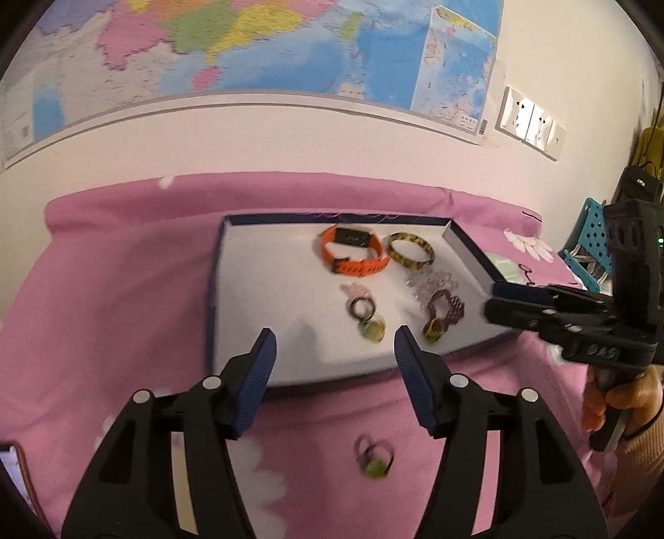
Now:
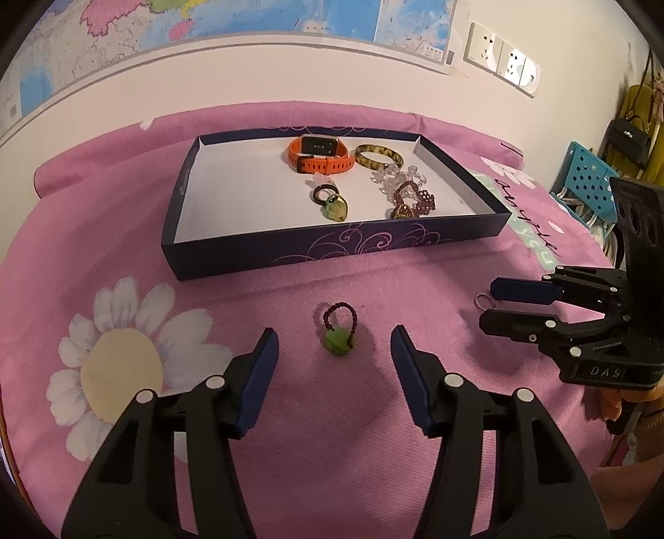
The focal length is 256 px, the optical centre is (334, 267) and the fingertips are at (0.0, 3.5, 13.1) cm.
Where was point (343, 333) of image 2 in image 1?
[382, 466]
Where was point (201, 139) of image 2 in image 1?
[229, 219]
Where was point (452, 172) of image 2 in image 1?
[479, 265]
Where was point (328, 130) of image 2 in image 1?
[361, 218]
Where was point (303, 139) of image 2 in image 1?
[336, 230]
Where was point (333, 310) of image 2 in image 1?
[374, 447]
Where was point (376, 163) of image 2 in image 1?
[410, 261]
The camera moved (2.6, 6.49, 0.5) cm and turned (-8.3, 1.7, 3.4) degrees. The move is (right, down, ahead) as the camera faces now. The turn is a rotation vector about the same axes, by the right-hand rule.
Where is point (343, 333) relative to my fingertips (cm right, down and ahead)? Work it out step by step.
Match in image 1: (382, 466)
Lens distortion: too large to triangulate
Depth ≈ 13.2 cm
Right of the camera = (x - centre x) × depth / focal length = (343 - 334) × 13.2 / 256 = 0.5 cm
Down from the camera = (y - centre y) × depth / focal length = (333 - 267) × 13.2 / 256 = 3.4 cm
Offset = (right, down, depth) - fingertips = (0.5, 3.4, 13.2) - (0.0, 3.5, 13.1) = (0.5, -0.1, 0.1) cm
Between the fingers? yes
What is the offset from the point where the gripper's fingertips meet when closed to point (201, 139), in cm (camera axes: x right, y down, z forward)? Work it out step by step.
Match in image 1: (229, 219)
Lens distortion: too large to triangulate
Depth ≈ 23.3 cm
Right of the camera ≈ -15.0 cm
Down from the camera ≈ -14.5 cm
Offset = (right, down, depth) - fingertips = (-15.0, -14.5, 23.3) - (0.0, 3.5, 13.1) = (-15.0, -18.0, 10.2) cm
Between the fingers? no
